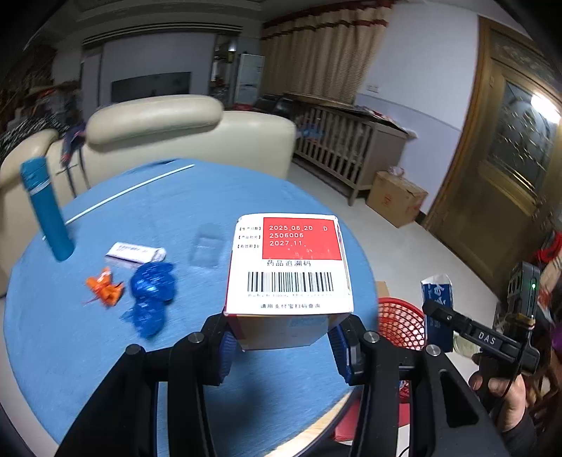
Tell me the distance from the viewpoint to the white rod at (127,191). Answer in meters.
Around 0.506 meters.
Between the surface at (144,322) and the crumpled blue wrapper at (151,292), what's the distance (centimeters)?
Close to 4.2 centimeters.
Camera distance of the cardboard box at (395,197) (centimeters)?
Maybe 177.5 centimeters.
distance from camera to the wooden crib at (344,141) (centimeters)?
Estimated at 185.1 centimeters.
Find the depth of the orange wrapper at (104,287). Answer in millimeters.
It's roughly 246 millimeters from the lens.
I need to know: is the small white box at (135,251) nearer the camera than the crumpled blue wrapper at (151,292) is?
nope
